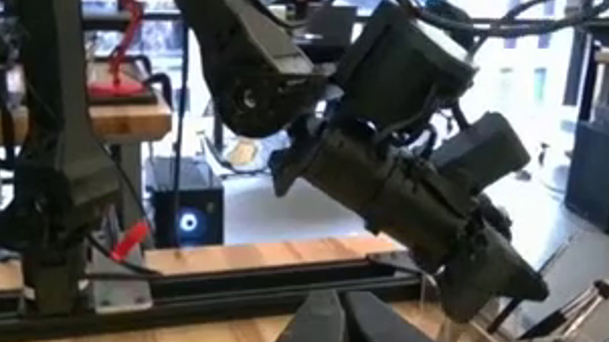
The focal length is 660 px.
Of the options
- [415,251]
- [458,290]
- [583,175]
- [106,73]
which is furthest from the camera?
[583,175]

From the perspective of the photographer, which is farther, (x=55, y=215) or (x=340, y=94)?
(x=55, y=215)

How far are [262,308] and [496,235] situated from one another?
266 millimetres

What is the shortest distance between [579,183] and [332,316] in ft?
11.865

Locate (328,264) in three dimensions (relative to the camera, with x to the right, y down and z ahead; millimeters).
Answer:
(26, 100, 702)

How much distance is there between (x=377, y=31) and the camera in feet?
1.399

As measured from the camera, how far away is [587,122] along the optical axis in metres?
3.396

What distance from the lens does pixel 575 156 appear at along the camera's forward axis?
3.451 m

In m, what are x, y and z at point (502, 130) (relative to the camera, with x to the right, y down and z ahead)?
(0.133, -0.027, 0.449)

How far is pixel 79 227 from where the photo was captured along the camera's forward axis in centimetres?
55.9

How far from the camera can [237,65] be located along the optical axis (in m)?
0.444

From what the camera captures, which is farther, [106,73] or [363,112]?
[106,73]

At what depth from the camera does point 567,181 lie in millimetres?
3537

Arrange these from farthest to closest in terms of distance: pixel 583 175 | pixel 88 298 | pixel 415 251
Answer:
pixel 583 175 > pixel 88 298 > pixel 415 251

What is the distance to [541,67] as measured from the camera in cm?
482.1

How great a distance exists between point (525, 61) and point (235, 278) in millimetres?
4579

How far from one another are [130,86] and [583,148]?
8.039 ft

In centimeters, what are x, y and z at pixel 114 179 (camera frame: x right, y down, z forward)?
(-16.7, 0.8, 57.5)

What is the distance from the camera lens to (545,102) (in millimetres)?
4882

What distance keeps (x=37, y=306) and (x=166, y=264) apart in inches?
6.75

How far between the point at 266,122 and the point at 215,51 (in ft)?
0.198

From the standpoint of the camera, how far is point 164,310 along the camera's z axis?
594 millimetres

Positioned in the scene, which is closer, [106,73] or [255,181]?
[106,73]
